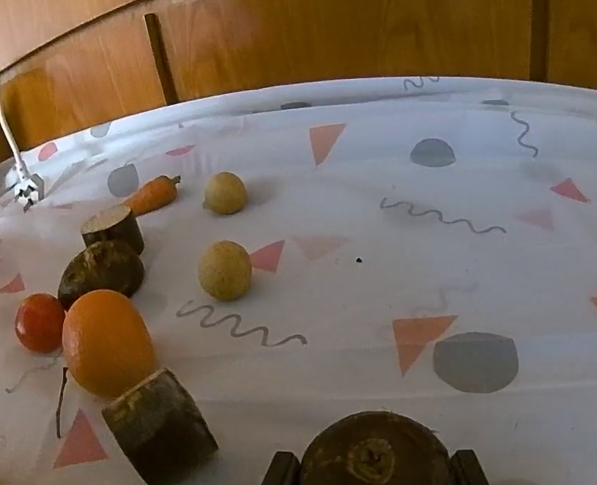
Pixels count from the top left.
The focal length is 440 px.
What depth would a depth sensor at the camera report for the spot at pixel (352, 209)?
9.3 inches, roughly.
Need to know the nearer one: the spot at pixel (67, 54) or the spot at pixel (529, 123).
The spot at pixel (529, 123) is nearer.
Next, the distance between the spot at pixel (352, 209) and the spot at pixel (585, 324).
That's roughly 5.3 inches.
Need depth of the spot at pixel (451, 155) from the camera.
It's about 10.6 inches away.
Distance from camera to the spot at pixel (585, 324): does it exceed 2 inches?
yes
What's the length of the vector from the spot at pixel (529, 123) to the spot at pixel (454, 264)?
5.6 inches
